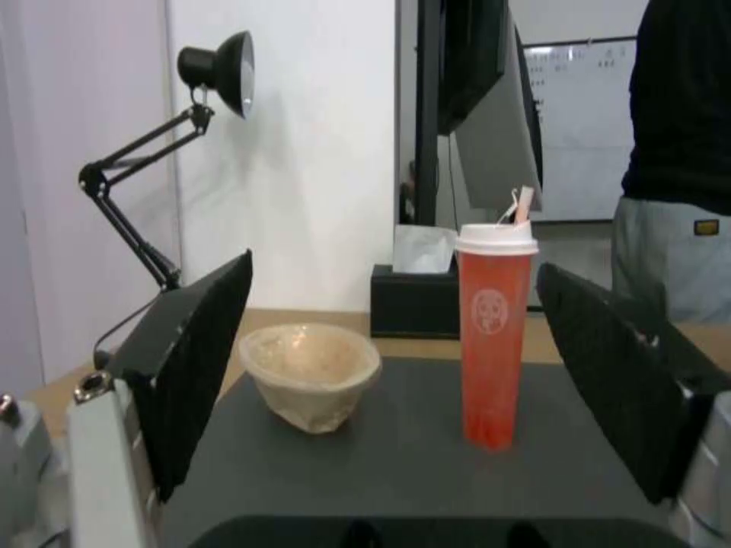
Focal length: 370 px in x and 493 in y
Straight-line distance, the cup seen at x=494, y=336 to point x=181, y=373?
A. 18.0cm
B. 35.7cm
B
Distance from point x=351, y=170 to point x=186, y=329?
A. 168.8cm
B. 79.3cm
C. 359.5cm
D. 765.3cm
B
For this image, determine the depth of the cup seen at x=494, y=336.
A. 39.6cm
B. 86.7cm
A
